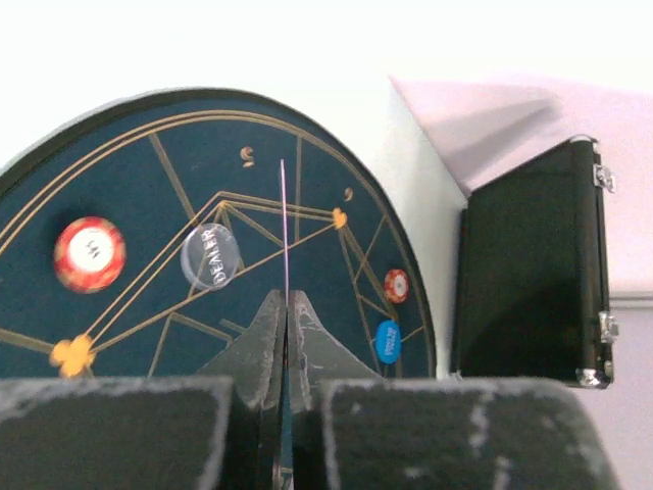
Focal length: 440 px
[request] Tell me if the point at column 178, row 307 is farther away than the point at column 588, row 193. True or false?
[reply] false
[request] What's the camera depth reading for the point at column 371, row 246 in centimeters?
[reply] around 52.4 cm
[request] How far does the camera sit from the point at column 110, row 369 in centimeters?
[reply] around 26.9 cm
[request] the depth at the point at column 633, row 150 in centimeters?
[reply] around 61.9 cm
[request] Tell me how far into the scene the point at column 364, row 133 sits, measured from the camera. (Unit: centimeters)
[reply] around 54.3 cm
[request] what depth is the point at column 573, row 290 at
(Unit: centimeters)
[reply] around 50.8 cm
